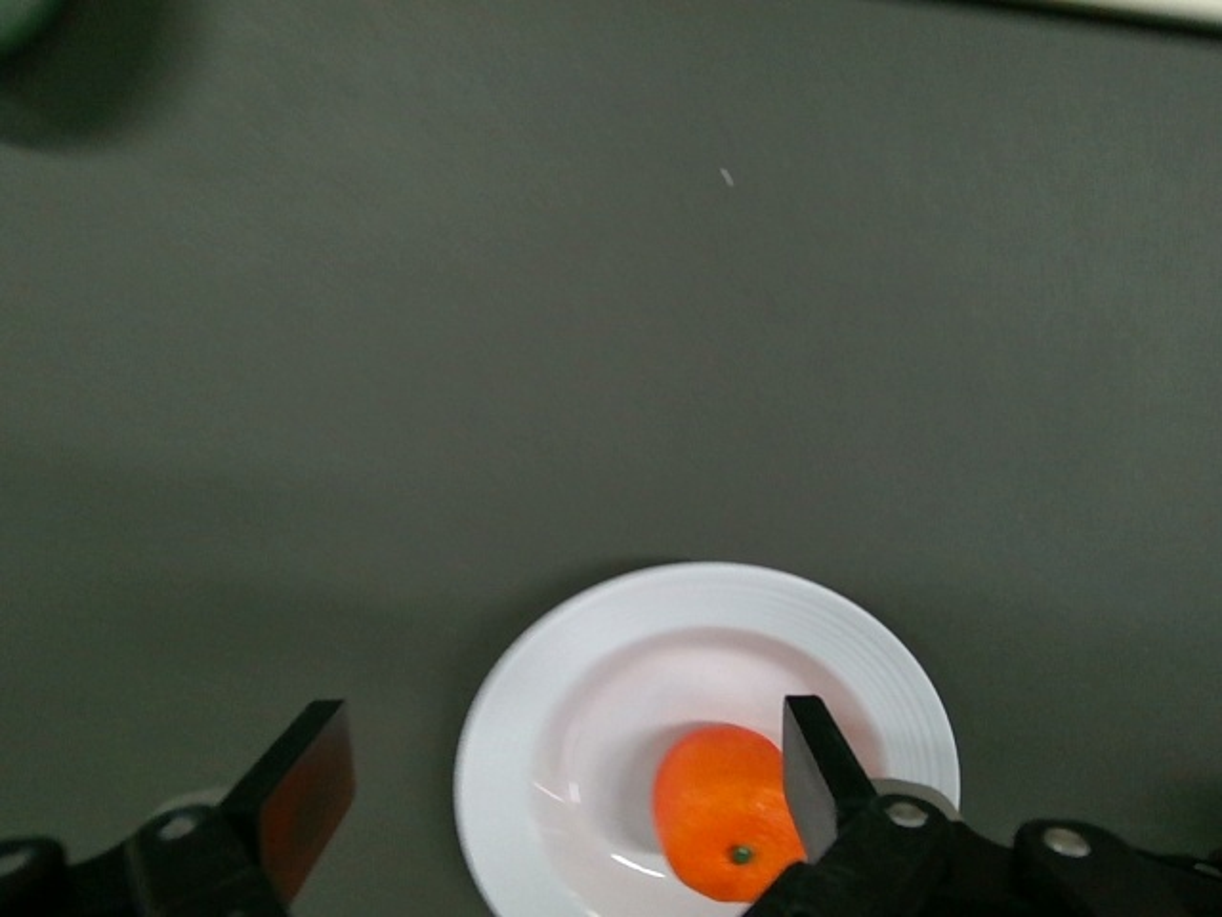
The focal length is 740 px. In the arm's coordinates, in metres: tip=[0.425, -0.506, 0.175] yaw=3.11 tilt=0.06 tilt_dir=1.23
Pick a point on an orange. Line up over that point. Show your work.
Orange: pixel (722, 809)
Where the gripper would land: (601, 546)
Error right in the picture ≈ 0.049 m
Error up in the picture ≈ -0.096 m
Picture right, in the arm's axes = (cos(yaw), sin(yaw)) = (cos(3.11), sin(3.11)) = (-1.000, 0.032)
Picture up, in the arm's axes = (-sin(yaw), cos(yaw)) = (-0.032, -1.000)
Move = error right × picture right + error up × picture up = 0.049 × (-1.000, 0.032) + (-0.096) × (-0.032, -1.000) = (-0.046, 0.098) m
New position = tip + move = (0.425, -0.506) + (-0.046, 0.098) = (0.379, -0.408) m
Length of the move = √((-0.046)² + 0.098²) = 0.108 m
Lined up already (within 0.02 m)? 0.108 ≥ 0.02, so no
